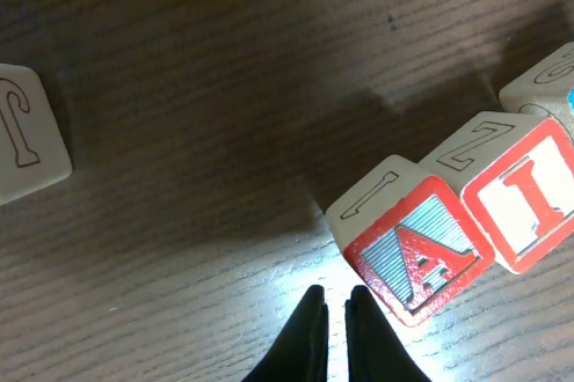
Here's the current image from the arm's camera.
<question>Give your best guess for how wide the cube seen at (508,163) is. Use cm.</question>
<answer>3.0 centimetres</answer>
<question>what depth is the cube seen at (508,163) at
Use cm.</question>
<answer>9.0 centimetres</answer>
